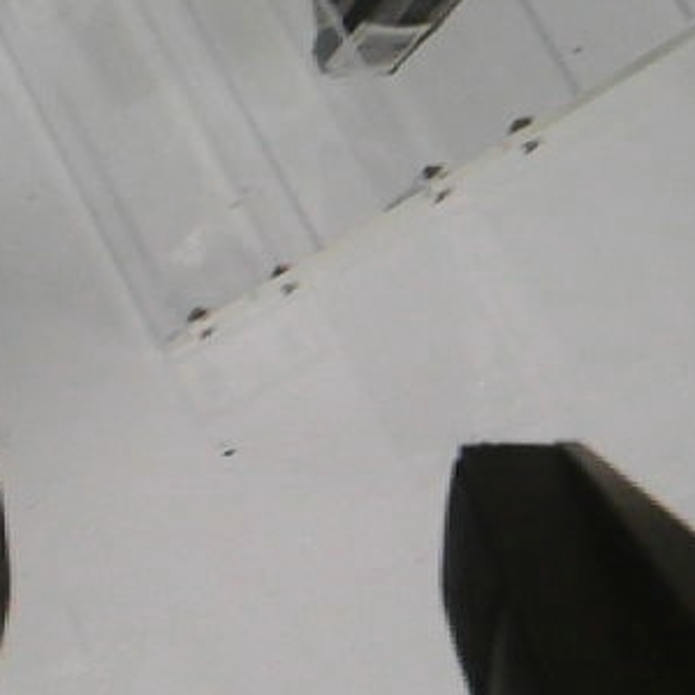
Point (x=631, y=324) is 0 mm above the work surface.
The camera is 355 mm above the work surface.
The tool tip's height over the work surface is 238 mm.
